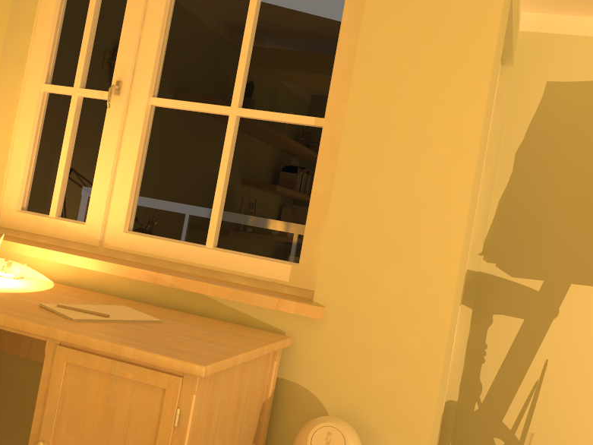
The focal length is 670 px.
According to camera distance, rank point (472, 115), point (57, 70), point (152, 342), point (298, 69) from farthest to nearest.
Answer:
point (57, 70)
point (298, 69)
point (472, 115)
point (152, 342)

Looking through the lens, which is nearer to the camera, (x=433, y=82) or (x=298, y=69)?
(x=433, y=82)

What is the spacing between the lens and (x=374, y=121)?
227 cm

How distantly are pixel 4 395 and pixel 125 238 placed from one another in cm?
76

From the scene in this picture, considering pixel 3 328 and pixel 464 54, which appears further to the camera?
pixel 464 54

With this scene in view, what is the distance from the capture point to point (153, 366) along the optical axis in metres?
1.71

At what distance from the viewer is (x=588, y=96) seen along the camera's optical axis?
336 cm

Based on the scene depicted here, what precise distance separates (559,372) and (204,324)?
78.6 inches

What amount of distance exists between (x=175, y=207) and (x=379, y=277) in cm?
89

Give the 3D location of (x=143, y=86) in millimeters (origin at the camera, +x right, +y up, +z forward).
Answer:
(-614, 546, 2696)

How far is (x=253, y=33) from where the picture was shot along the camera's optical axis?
2.59 meters

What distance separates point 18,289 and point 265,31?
1290 mm

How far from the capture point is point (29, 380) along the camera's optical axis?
263 cm

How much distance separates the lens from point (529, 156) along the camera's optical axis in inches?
135

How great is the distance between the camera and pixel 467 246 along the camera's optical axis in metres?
2.35

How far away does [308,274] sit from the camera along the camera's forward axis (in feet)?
8.00

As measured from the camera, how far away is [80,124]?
281cm

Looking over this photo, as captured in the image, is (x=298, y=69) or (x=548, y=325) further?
(x=548, y=325)

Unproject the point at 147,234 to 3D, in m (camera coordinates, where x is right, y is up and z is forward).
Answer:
(-0.59, -0.05, 2.68)

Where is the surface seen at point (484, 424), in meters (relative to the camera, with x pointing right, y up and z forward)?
(0.96, -1.03, 3.43)

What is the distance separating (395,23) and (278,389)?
131 cm

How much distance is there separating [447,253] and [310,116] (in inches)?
29.0

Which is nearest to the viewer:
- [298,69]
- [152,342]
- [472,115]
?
[152,342]
